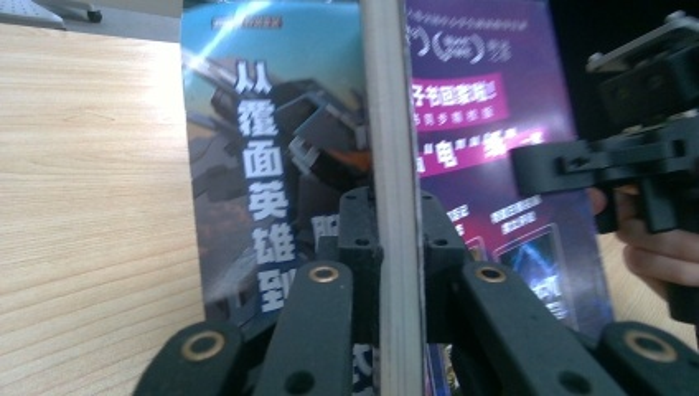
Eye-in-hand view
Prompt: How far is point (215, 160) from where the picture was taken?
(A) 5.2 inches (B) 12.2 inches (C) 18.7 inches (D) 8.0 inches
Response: (A)

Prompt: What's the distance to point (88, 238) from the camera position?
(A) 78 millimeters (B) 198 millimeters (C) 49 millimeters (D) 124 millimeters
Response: (B)

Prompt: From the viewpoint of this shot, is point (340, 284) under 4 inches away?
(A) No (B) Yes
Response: (B)

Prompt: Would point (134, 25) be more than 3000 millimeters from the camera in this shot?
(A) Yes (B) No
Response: (B)

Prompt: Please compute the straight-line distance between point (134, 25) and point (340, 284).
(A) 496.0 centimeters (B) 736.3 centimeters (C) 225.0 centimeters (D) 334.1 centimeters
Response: (C)

